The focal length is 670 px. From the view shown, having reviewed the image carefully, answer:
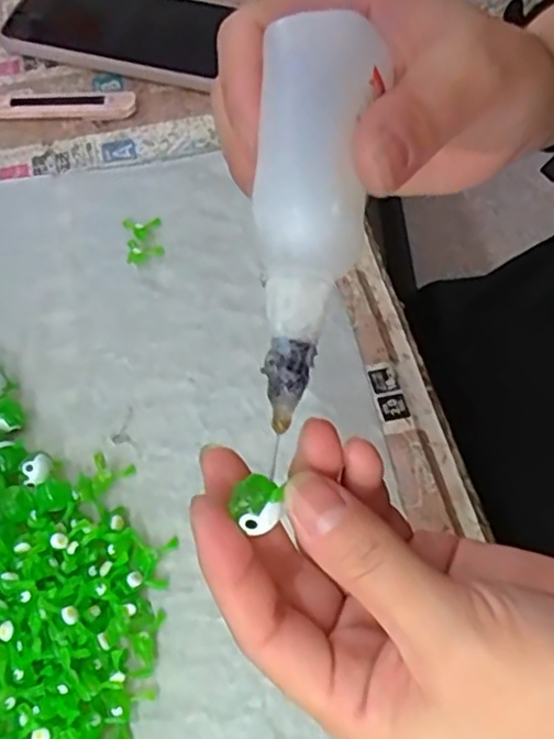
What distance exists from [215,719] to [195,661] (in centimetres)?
2.2

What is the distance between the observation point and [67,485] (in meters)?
0.28

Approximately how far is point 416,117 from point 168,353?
194 mm

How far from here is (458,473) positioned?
31.0 cm

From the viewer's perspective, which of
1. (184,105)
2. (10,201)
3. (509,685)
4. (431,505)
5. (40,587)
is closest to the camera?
(509,685)

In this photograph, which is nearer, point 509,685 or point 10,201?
point 509,685

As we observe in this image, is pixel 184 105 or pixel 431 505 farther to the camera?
pixel 184 105

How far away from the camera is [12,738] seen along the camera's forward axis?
0.769ft

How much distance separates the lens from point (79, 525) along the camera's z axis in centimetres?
27.3

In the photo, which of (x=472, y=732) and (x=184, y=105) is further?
(x=184, y=105)

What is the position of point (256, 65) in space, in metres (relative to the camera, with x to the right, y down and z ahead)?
(-0.005, -0.078, 0.171)

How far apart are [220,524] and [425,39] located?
0.456 feet

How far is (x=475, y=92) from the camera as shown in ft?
0.57

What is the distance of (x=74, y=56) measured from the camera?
0.43 meters

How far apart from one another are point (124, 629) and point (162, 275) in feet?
0.59

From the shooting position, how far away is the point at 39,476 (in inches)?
11.19

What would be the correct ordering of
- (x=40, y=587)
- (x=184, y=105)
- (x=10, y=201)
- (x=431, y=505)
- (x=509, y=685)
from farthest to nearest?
(x=184, y=105) → (x=10, y=201) → (x=431, y=505) → (x=40, y=587) → (x=509, y=685)

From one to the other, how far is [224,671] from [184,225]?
9.06 inches

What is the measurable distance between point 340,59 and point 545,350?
22.5 centimetres

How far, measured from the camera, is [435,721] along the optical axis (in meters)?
0.16

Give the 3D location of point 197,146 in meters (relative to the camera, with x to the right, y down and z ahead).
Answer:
(-0.048, -0.134, 0.401)

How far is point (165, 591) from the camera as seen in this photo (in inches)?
10.73

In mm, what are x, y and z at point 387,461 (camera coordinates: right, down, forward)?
(49, 41, 301)
